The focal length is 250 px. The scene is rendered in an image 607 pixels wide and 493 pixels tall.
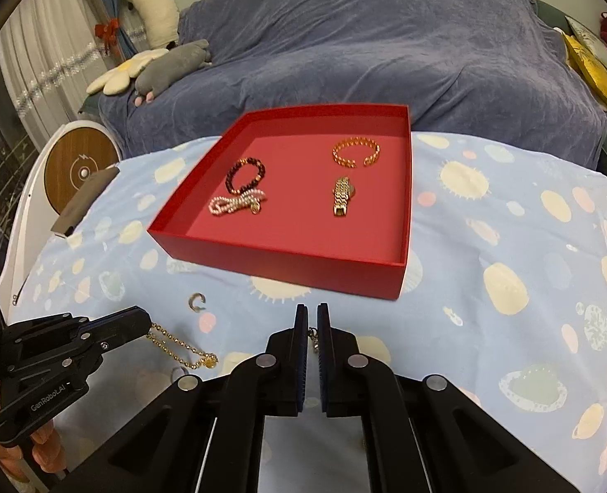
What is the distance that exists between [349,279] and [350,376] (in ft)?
0.338

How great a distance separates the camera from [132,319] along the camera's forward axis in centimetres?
13.2

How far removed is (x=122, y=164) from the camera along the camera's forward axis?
1.628ft

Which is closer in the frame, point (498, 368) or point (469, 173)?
point (498, 368)

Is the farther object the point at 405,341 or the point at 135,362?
the point at 135,362

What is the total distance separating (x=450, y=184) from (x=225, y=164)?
28.7cm

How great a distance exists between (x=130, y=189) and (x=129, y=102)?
0.960 m

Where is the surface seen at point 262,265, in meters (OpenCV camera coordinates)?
(-0.033, 0.015, 0.199)

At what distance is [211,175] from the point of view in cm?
30.3

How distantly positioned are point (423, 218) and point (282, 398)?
0.212 metres

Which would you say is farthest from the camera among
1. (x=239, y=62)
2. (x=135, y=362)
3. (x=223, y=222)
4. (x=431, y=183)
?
(x=239, y=62)

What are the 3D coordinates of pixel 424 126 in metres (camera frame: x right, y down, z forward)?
(0.360, -0.361, 0.635)

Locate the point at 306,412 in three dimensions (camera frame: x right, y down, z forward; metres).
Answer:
(0.001, 0.114, 0.147)

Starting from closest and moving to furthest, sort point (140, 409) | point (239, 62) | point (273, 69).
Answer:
point (140, 409) < point (273, 69) < point (239, 62)

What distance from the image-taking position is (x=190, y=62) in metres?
0.920

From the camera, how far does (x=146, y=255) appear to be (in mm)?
272

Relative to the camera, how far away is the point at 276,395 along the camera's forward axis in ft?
0.220

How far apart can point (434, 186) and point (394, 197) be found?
50 mm

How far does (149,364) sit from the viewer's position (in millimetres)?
186

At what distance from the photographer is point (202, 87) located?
30.51 inches

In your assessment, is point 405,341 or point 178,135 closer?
point 405,341

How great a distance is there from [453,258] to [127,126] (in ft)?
4.522

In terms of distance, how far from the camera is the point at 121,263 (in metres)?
0.273
